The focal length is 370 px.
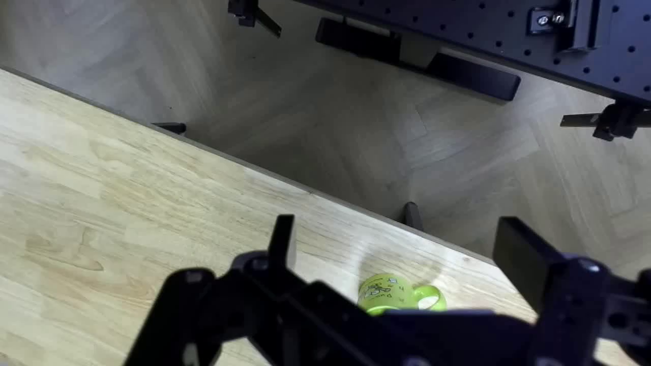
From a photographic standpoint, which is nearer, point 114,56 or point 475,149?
point 475,149

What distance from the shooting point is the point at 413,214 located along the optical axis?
44.14 inches

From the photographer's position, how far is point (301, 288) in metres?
0.10

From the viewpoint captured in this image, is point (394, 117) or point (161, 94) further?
point (161, 94)

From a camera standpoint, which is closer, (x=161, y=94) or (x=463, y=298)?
(x=463, y=298)

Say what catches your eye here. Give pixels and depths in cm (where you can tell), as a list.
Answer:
- black perforated plate [483, 31]
- cup [387, 294]: 46.5 cm
- table [127, 204]: 57.7 cm

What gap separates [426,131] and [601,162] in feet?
1.68

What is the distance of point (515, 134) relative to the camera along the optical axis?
3.679 ft

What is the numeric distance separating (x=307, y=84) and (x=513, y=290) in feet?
2.98

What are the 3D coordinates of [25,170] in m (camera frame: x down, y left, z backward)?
(-0.024, 0.482, -0.596)

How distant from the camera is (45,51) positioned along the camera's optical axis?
53.69 inches

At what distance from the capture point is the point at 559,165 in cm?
111.5

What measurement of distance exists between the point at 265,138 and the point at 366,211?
0.80m

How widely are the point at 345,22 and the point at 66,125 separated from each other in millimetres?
825

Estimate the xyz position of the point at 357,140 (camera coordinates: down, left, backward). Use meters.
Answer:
(-0.145, -0.096, -1.209)

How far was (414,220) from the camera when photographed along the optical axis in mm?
1080

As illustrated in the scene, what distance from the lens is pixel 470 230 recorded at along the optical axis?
3.898 ft

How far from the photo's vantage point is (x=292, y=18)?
1.19 meters
